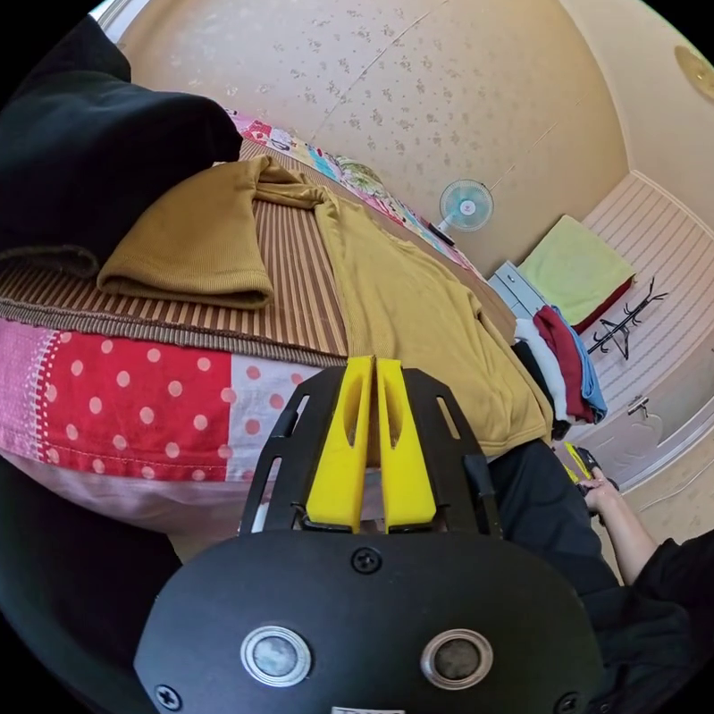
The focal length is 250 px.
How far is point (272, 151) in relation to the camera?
0.594 meters

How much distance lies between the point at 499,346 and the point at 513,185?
1787 millimetres

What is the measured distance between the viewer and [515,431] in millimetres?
359

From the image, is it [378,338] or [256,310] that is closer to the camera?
[256,310]

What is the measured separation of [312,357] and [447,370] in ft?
0.610

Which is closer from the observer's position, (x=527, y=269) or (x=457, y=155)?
(x=457, y=155)

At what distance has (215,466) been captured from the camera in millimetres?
126

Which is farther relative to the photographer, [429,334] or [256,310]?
[429,334]

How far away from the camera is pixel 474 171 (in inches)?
52.51

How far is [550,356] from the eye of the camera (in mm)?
632

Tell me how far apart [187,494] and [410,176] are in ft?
5.870

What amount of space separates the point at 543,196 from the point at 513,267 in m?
0.717

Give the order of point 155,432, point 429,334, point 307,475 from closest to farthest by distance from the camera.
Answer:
point 307,475 < point 155,432 < point 429,334

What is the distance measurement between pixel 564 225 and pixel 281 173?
100.05 inches

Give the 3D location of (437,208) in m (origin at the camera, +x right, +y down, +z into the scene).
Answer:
(0.551, -1.054, 1.547)

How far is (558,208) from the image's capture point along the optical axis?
1582mm

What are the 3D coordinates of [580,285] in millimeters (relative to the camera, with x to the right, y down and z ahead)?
(1842, -614, 1526)

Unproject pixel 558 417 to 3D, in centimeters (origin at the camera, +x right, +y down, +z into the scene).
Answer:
(58.5, 17.6, 57.2)

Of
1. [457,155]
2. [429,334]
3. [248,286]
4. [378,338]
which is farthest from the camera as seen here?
[457,155]

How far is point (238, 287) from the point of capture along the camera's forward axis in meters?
0.153

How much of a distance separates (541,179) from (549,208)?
0.332 m

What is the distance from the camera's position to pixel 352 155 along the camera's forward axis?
46.91 inches

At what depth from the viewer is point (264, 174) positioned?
1.116 feet
